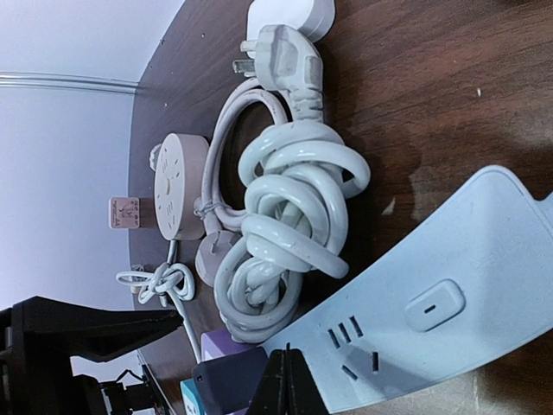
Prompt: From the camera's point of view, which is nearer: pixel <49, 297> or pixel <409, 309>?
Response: In the comparison between pixel <49, 297> and pixel <409, 309>, the closer to the camera is pixel <409, 309>.

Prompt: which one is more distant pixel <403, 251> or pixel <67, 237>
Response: Seen from the camera, of pixel <403, 251> and pixel <67, 237> the further one is pixel <67, 237>.

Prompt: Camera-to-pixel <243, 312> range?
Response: Pixel <243, 312> lies at roughly 0.138 meters from the camera.

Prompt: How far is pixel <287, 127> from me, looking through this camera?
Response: In this image, the depth of pixel <287, 127> is roughly 0.104 meters.

